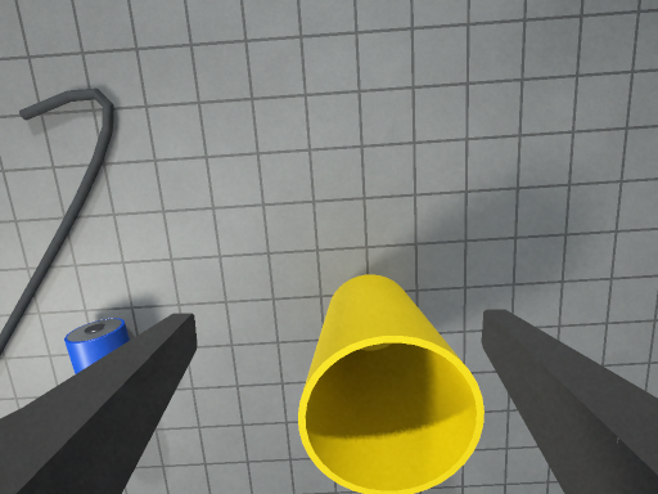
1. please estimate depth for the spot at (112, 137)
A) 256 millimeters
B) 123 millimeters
A
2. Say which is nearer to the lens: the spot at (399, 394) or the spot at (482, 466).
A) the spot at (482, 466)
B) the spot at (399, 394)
B
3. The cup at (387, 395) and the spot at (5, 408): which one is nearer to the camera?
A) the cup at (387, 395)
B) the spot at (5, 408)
A
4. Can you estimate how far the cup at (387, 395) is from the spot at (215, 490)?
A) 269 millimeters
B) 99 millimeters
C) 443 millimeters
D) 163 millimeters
D
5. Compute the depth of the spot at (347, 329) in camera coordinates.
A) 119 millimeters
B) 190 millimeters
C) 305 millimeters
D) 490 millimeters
B
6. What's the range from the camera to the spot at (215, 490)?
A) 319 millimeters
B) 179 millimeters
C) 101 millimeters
A
